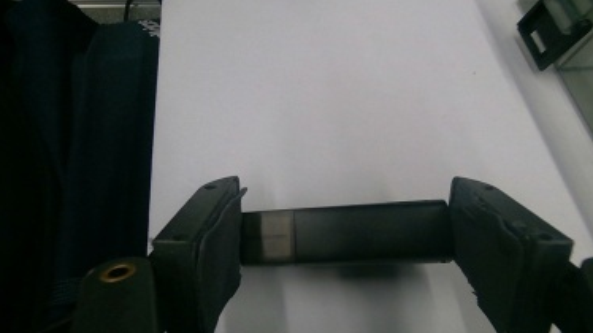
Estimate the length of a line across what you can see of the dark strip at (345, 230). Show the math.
Physical size ~ 1.4 cm
Opposite edges: (345, 207), (346, 262)
Size in the image = sqrt((346 - 345)**2 + (262 - 207)**2) = 55 px
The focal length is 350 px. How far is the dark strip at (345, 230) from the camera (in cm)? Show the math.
Depth = focal length * physical size / size in the image = 350 * 1.4 / 55 = 8.9 cm
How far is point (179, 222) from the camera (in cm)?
6.7
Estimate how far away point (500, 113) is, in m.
0.15
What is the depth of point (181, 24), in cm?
15.2
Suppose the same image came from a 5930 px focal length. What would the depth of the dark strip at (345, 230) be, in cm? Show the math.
Depth = focal length * physical size / size in the image = 5930 * 1.4 / 55 = 150.9 cm
